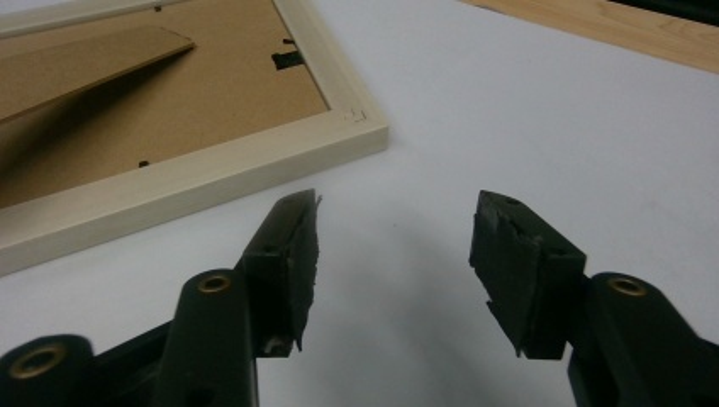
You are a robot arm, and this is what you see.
Please report the distance between the lens and the spot at <294, 138>.
Answer:
about 186 mm
Need to know if the spot at <529, 377> is further from the camera than the spot at <412, 250>.
Answer:
no
I want the one farther from the camera, the spot at <541, 334> or the spot at <428, 161>.
Answer:
the spot at <428, 161>
Not the pixel distance, the real one: how far is the spot at <428, 161> from the spot at <541, 334>?
Answer:
about 135 mm
How far into the scene is the spot at <75, 189>, counting from the camera?
Answer:
about 172 mm
What depth would a depth sensor at the camera report for the spot at <436, 239>?
Answer:
about 175 mm
What's the straight distance from the spot at <75, 189> over to the spot at <529, 377>?
Answer:
about 216 mm
